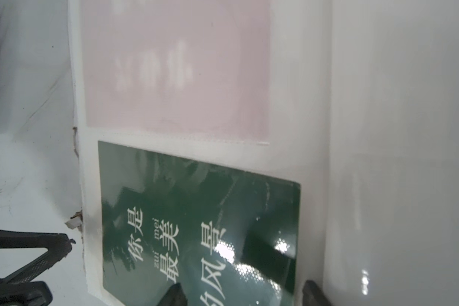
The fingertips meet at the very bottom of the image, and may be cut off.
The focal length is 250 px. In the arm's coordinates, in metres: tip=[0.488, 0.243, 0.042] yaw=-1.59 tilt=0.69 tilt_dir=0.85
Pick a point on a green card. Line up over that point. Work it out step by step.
Green card: at (200, 224)
Where the gripper would land: (253, 287)
Offset right in the image ≈ -0.028 m
Offset up in the image ≈ 0.020 m
Image right, in the arm's axes = (cos(yaw), sin(yaw)) = (cos(-1.59), sin(-1.59)) = (-0.019, -1.000)
Image up, in the arm's axes = (-sin(yaw), cos(yaw)) = (1.000, -0.019)
Move = offset right × image right + offset up × image up = -0.028 × (-0.019, -1.000) + 0.020 × (1.000, -0.019) = (0.021, 0.028) m
New position = tip + move = (0.488, 0.243) + (0.021, 0.028) = (0.509, 0.271) m
Distance to move = √(0.021² + 0.028²) = 0.035 m
Lined up before moving (within 0.02 m)? 0.035 ≥ 0.02, so no
